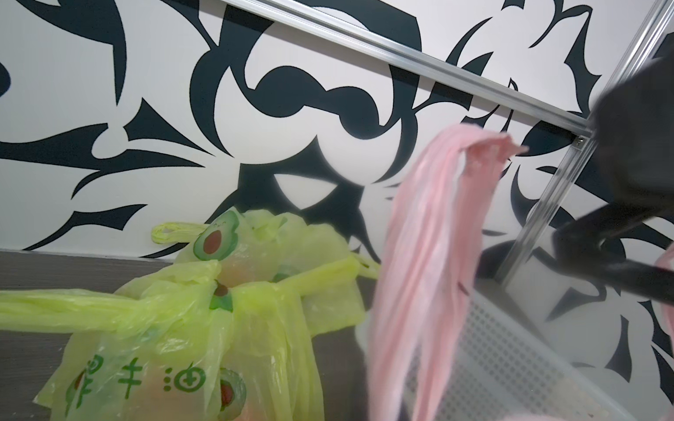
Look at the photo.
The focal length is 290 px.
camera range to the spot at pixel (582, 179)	637 millimetres
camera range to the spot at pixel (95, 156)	476 millimetres
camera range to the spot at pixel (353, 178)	582 millimetres
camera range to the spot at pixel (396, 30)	465 millimetres
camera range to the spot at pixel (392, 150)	570 millimetres
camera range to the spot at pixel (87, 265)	484 millimetres
